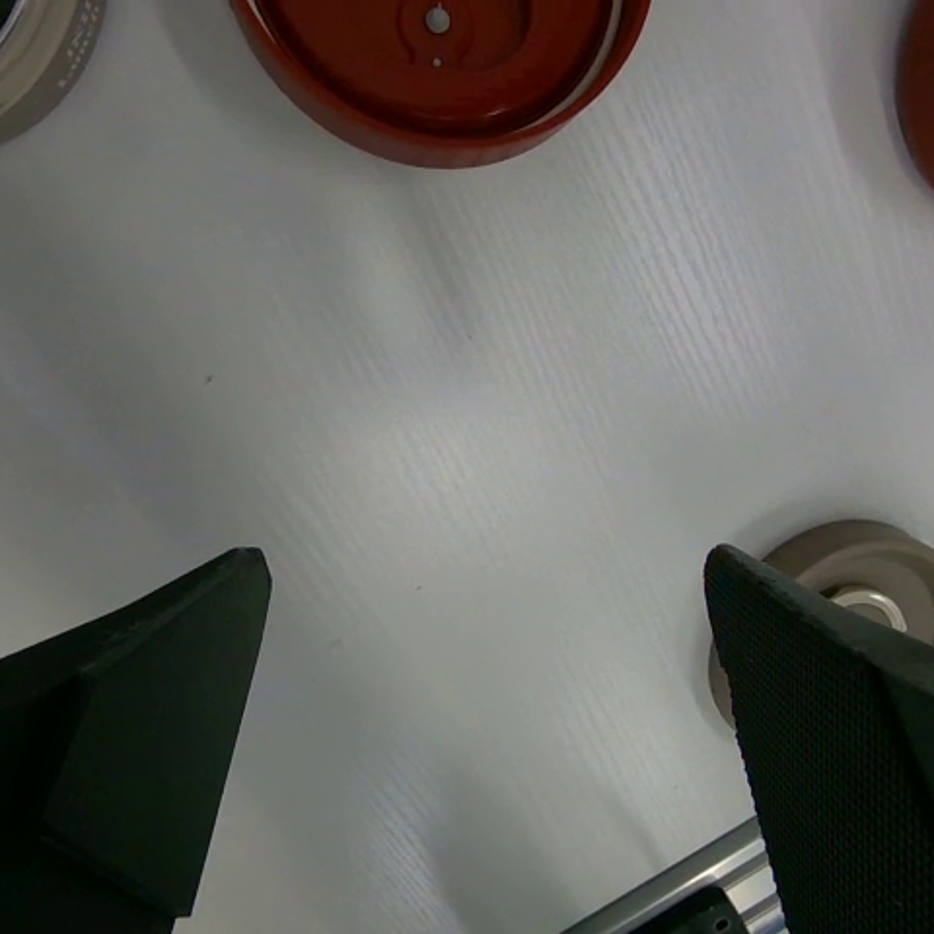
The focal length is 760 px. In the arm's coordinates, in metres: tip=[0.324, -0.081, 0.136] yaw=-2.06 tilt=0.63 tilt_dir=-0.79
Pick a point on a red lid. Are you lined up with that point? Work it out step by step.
Red lid: pixel (475, 78)
Spot straight below the gripper: (409, 432)
Error right in the picture ≈ 0.017 m
Error up in the picture ≈ 0.106 m
Picture right, in the arm's axes = (cos(yaw), sin(yaw)) = (cos(-2.06), sin(-2.06)) = (-0.470, -0.883)
Picture up, in the arm's axes = (-sin(yaw), cos(yaw)) = (0.883, -0.470)
Move = error right × picture right + error up × picture up = 0.017 × (-0.470, -0.883) + 0.106 × (0.883, -0.470) = (0.086, -0.065) m
New position = tip + move = (0.324, -0.081) + (0.086, -0.065) = (0.410, -0.146) m
Distance to move = √(0.086² + (-0.065)²) = 0.108 m
Lined up (within 0.02 m)? 0.108 ≥ 0.02, so no
